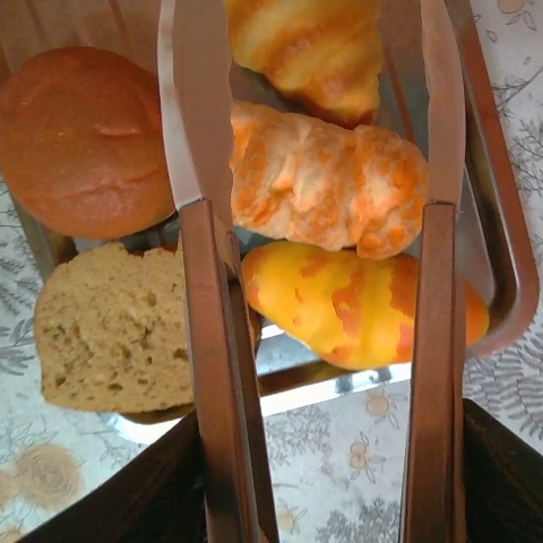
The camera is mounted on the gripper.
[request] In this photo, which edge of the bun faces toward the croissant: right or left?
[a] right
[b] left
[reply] a
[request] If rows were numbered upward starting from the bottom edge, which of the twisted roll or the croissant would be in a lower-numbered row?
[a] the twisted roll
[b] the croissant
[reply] a
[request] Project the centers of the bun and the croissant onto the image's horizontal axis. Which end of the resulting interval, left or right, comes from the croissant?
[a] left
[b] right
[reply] b
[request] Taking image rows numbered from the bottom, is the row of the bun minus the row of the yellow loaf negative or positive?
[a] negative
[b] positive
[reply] b
